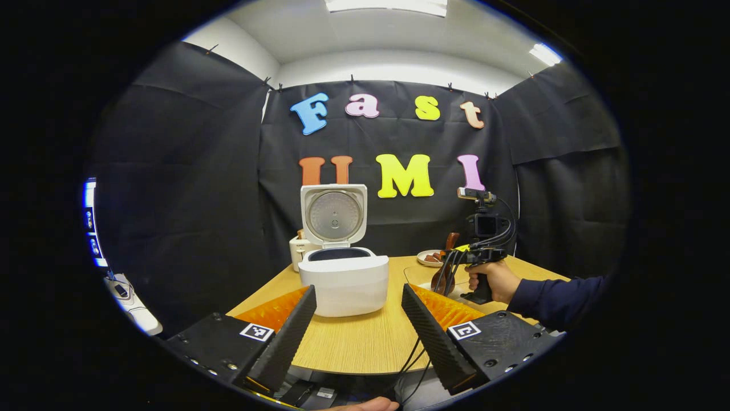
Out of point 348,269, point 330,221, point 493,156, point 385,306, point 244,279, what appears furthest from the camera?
point 493,156

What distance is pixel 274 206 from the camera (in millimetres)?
958

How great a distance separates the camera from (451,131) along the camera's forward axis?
96.2 cm

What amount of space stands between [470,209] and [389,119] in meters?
0.80

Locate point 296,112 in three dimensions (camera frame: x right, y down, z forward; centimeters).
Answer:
(-44.1, -70.9, 97.4)

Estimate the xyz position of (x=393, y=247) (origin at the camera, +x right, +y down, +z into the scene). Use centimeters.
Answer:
(16.7, 25.0, 99.3)

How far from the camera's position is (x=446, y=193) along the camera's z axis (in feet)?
3.22

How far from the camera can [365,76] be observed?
3.233 feet

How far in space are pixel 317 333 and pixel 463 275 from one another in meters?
0.54

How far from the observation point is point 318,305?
359mm

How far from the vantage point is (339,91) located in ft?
3.20

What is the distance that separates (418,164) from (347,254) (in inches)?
27.97

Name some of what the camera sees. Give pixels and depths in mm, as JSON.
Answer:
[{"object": "white rice cooker", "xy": [344, 282], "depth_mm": 359}, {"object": "white chopstick holder", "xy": [297, 249], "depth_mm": 671}]

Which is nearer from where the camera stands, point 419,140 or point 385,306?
point 385,306

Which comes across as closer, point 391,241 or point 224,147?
point 224,147

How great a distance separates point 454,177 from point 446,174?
2.15 inches

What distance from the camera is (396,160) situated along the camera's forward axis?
3.266 feet

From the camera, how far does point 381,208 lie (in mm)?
991
